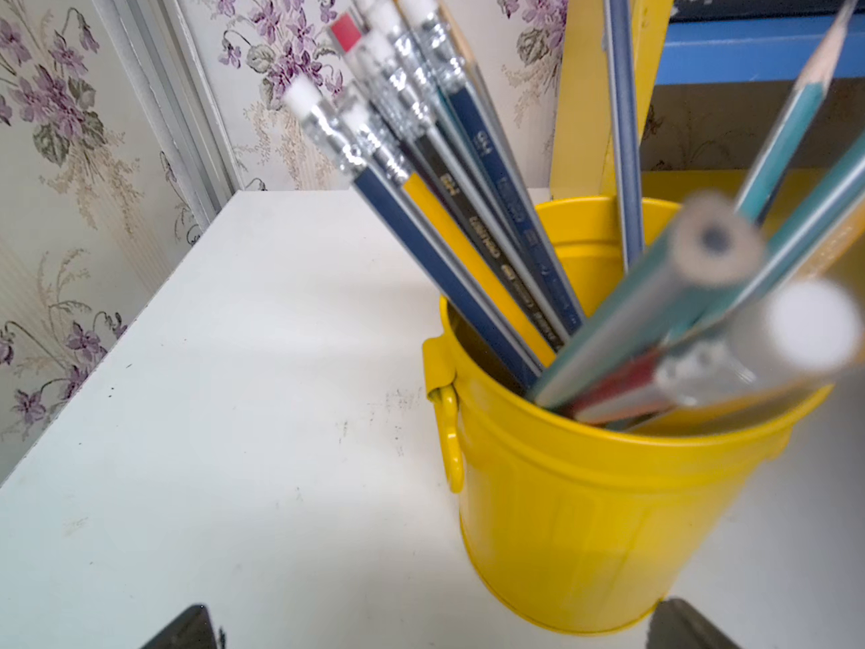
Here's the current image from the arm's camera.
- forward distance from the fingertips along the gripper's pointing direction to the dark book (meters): 0.13
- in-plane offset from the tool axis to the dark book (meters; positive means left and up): -0.10, 0.12
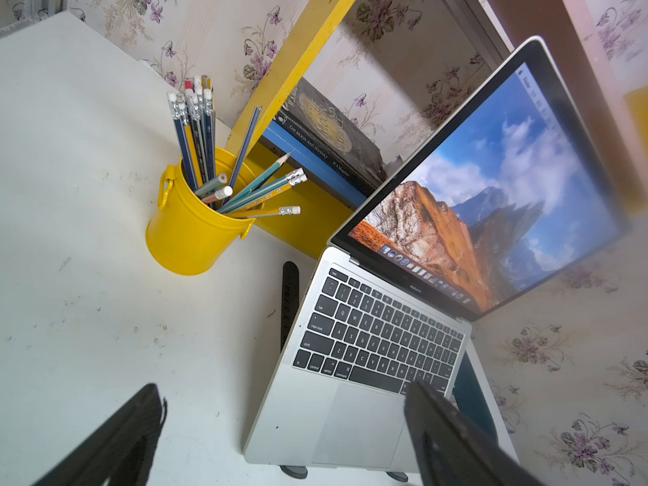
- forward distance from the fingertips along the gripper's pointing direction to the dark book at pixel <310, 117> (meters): 0.36
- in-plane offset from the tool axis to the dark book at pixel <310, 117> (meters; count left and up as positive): -0.03, 0.06
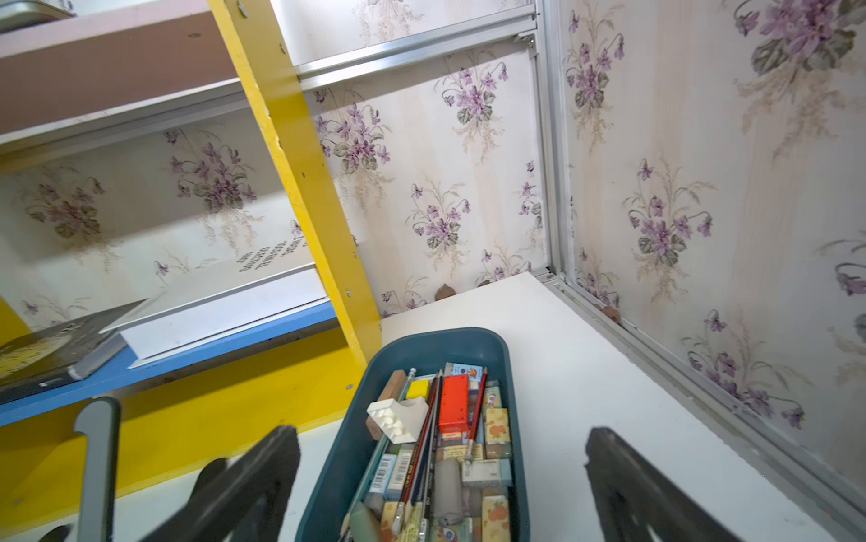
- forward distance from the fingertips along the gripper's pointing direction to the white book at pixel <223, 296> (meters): 0.21
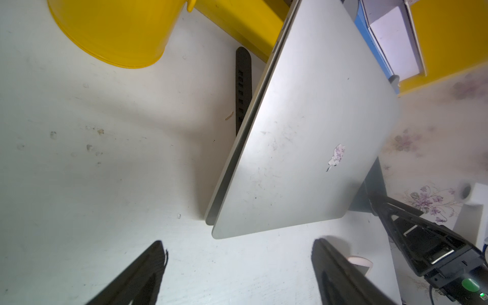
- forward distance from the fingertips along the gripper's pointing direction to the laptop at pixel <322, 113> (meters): 0.11
